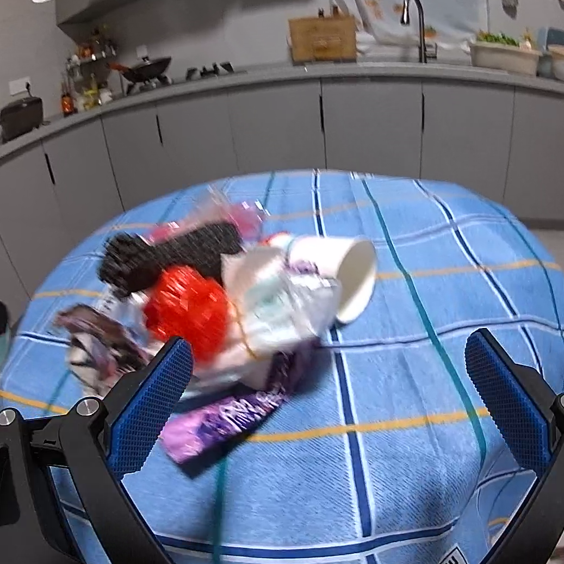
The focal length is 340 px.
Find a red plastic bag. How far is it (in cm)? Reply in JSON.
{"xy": [186, 304], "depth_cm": 17.5}
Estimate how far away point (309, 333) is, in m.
0.189
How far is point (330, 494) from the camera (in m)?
0.141
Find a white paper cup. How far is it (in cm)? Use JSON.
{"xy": [346, 260], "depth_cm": 26.6}
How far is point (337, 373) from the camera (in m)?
0.231
